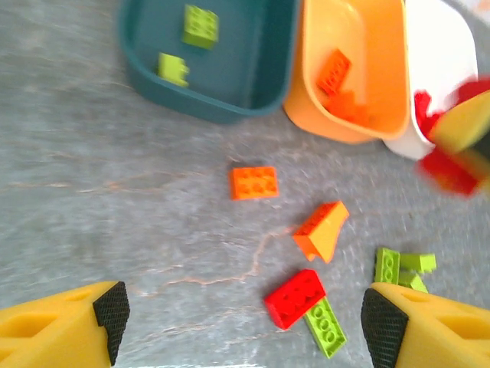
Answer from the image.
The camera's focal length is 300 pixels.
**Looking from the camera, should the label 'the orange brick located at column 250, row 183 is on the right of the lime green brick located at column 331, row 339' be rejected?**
yes

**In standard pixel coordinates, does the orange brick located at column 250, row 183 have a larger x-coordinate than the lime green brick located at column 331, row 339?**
no

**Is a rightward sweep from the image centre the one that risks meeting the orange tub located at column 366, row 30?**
yes

